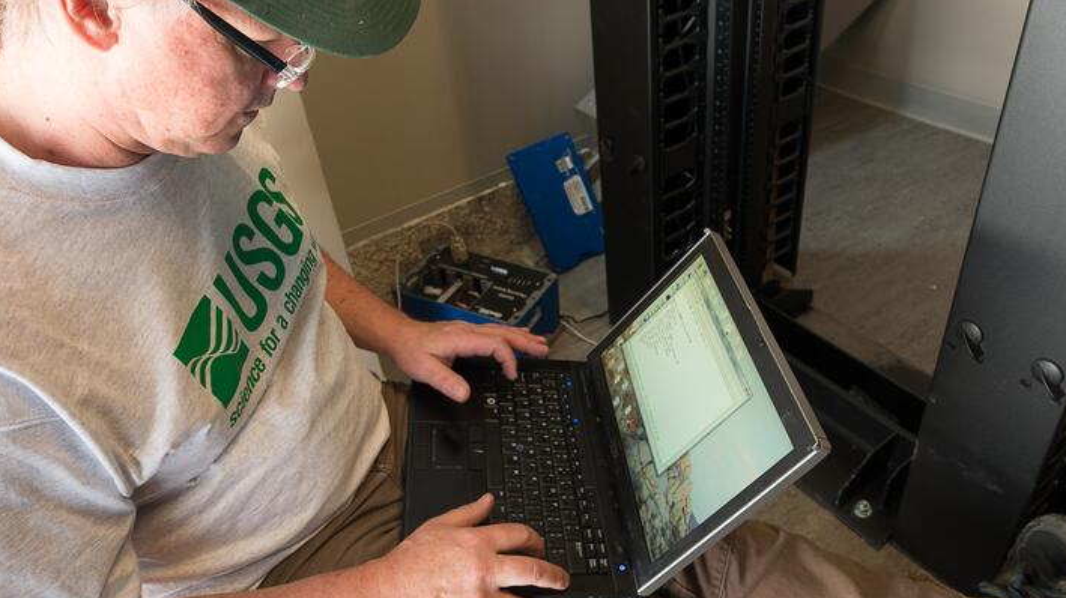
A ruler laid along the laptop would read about 35.8cm.
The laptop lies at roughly 91.5cm from the camera.
